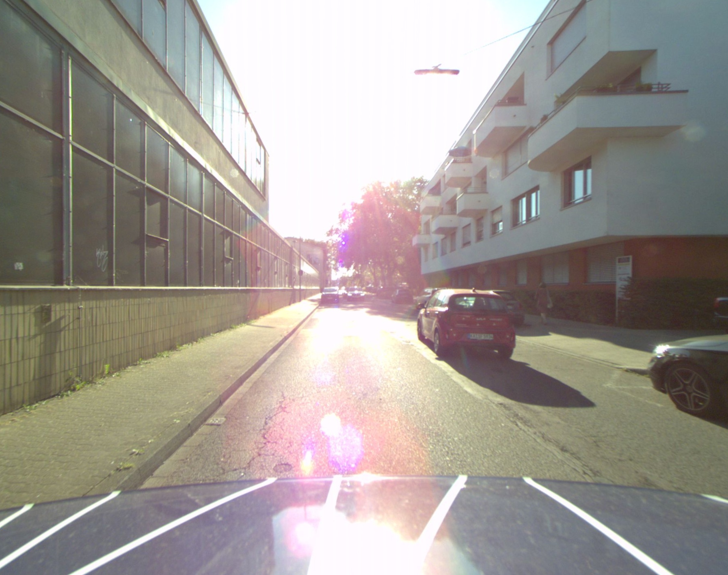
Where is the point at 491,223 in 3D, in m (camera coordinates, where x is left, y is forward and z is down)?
(-7.64, 23.14, -3.87)

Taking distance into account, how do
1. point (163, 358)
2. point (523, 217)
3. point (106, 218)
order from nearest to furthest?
point (106, 218), point (163, 358), point (523, 217)

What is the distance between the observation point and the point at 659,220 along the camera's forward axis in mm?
12656

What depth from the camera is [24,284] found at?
401cm

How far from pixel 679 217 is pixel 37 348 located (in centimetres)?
1663

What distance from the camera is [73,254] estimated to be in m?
4.75

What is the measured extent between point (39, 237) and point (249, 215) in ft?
36.4

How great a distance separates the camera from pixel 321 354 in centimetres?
912

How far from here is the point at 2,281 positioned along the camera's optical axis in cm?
371

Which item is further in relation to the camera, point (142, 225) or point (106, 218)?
point (142, 225)

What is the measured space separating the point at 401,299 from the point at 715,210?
976 inches

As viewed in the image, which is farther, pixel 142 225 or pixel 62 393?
pixel 142 225

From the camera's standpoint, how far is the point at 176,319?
25.7ft

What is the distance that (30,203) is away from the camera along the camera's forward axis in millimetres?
4074

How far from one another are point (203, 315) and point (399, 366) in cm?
518

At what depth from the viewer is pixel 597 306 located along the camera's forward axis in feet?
46.7

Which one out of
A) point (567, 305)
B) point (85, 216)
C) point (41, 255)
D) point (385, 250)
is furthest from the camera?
point (385, 250)

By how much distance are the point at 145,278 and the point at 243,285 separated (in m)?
7.29

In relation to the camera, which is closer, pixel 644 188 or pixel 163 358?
pixel 163 358

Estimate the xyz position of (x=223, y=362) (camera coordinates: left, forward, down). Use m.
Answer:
(2.94, 7.41, 1.55)

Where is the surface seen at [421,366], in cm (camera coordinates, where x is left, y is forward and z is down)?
(-125, 842, 177)

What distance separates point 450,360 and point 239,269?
9071 mm

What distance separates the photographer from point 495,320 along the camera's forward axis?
8447 mm
